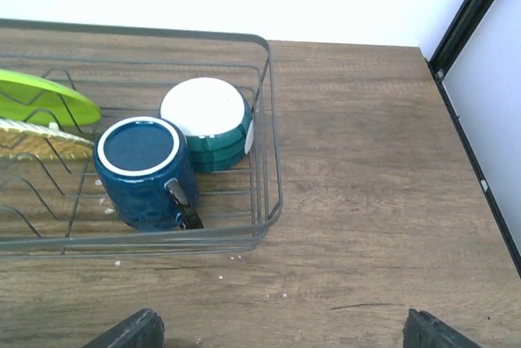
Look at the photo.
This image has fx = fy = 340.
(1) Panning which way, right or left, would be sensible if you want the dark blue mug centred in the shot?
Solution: Left.
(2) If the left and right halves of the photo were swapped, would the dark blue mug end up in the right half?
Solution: Yes.
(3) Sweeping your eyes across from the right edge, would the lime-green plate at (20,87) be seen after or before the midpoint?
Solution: After.
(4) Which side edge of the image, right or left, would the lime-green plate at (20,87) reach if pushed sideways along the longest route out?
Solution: Right.
